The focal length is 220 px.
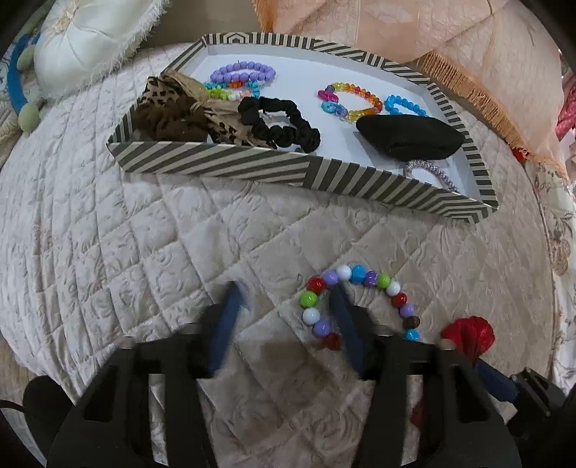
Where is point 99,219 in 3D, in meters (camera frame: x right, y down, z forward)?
(-0.142, -0.013, 0.127)

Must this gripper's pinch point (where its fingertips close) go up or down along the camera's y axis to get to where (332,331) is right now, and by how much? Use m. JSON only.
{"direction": "down", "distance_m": 0.018}

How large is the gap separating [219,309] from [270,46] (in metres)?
0.309

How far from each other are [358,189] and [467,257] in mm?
123

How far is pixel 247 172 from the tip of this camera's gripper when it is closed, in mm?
81

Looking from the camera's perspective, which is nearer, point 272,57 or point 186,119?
point 186,119

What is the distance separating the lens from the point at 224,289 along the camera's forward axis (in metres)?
0.120

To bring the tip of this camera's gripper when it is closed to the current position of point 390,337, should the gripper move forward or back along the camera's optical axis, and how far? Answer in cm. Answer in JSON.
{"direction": "back", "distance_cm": 5.9}

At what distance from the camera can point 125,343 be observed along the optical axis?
6.3 centimetres

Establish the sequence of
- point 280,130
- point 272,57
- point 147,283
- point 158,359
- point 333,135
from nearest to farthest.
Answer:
1. point 158,359
2. point 147,283
3. point 280,130
4. point 333,135
5. point 272,57

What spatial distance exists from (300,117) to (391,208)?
0.103 metres

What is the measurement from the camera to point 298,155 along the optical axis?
0.118m

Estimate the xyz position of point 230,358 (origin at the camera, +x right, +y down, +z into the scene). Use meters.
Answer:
(-0.029, 0.066, 0.105)

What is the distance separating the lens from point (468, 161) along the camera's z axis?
0.169 m

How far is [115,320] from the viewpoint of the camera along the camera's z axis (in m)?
0.101

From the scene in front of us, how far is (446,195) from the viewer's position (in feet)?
0.424

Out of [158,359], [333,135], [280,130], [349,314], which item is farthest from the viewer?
[333,135]

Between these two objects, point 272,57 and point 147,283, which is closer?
point 147,283

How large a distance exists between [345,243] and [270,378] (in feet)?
0.307

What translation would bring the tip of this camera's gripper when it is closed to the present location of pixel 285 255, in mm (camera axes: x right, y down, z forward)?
(1, -23, 2)

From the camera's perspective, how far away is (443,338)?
0.116 meters

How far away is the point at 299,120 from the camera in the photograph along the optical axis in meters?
0.164

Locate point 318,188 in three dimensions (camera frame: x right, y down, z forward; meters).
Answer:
(0.023, -0.033, 0.149)

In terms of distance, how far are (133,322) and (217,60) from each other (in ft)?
0.994

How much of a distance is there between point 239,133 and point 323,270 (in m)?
0.106

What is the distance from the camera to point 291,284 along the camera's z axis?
12.6 cm

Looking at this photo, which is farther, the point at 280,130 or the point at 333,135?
the point at 333,135
